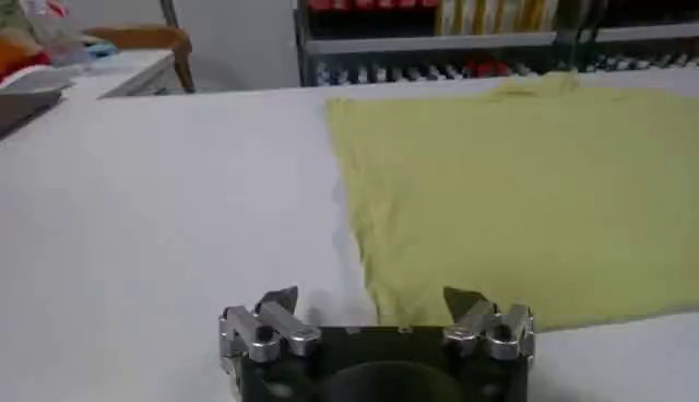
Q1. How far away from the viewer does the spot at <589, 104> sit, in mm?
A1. Looks like 526 mm.

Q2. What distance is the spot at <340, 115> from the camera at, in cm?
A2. I'd estimate 51.0 cm.

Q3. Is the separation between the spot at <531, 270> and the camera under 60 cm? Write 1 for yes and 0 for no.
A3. 1

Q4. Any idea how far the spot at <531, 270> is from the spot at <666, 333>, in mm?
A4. I'd say 81 mm.

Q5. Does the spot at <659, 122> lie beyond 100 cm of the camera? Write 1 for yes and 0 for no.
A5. 0

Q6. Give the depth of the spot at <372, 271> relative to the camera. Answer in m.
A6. That's 0.264 m.

